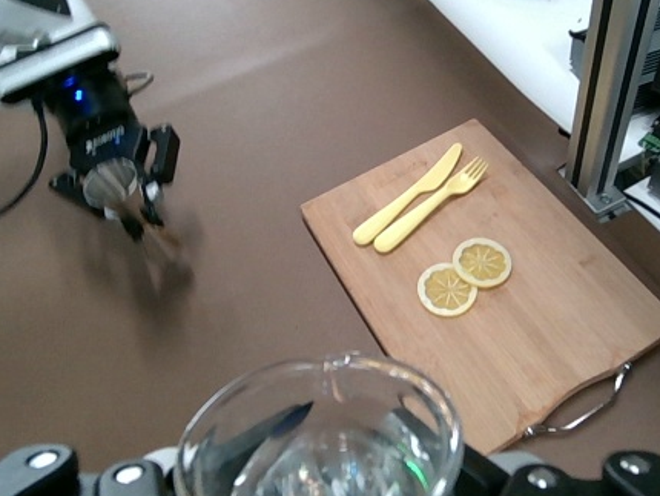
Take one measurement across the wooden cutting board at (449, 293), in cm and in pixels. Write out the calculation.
True span ≈ 23.9 cm
Edge pixels: (379, 342), (569, 213)
Apparent span = √((569 − 379)² + (342 − 213)²) = 230 px
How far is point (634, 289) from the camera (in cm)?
56.1
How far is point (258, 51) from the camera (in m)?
0.885
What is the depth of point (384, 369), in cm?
14.0
